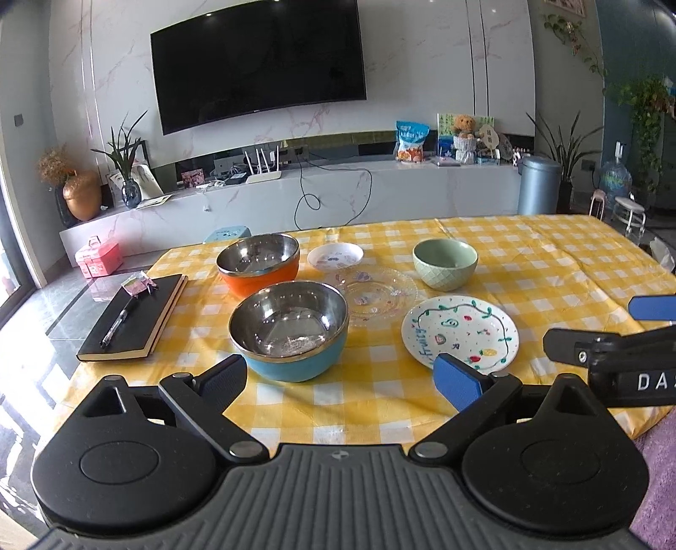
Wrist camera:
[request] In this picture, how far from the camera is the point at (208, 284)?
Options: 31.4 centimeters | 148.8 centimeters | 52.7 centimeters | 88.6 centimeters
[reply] 52.7 centimeters
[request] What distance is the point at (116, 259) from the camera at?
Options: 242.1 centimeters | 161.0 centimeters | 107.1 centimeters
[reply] 161.0 centimeters
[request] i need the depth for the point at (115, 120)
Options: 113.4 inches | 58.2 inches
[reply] 58.2 inches
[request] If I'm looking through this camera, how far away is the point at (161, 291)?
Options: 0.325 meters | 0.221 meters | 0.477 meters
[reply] 0.477 meters
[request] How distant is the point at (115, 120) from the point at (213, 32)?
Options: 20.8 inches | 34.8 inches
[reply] 34.8 inches
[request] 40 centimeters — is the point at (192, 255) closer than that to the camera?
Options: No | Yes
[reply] No
